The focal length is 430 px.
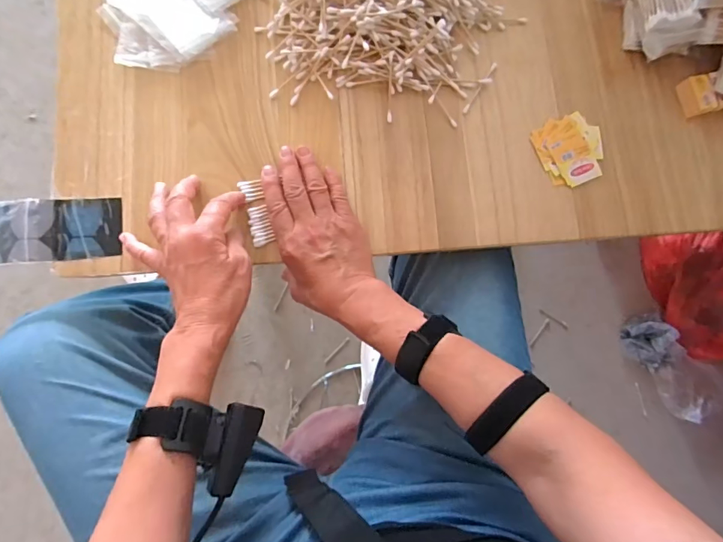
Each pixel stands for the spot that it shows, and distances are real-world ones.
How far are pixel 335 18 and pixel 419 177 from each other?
0.187 meters

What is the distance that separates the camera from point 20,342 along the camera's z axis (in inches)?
16.25

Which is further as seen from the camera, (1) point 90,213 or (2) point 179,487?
(1) point 90,213

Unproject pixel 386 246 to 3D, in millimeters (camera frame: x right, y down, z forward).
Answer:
(26, -26, 451)

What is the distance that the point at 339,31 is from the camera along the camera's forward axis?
46.3 cm

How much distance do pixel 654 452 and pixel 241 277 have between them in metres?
0.991

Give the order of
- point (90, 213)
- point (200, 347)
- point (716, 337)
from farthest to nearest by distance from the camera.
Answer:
point (716, 337) → point (90, 213) → point (200, 347)

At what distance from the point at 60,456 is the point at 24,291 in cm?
71.2

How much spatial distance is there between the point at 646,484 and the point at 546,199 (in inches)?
11.59

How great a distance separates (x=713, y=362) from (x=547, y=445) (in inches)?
35.75

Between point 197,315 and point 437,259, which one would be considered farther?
point 437,259

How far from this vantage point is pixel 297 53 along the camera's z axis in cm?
46.6

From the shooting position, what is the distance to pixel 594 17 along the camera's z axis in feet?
1.637

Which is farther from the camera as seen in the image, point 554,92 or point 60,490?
point 554,92

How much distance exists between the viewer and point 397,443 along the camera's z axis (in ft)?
1.355

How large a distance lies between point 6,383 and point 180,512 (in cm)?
24.4

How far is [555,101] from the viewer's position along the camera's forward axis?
48.4 cm

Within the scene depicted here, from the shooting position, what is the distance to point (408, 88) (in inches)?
18.51

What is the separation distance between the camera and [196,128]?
0.459 metres

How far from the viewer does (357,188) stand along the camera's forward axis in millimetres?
458

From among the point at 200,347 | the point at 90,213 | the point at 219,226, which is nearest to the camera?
the point at 200,347

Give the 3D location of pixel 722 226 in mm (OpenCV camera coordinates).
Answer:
(401, -49, 472)

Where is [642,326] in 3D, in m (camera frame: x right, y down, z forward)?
(0.616, 0.121, 0.937)
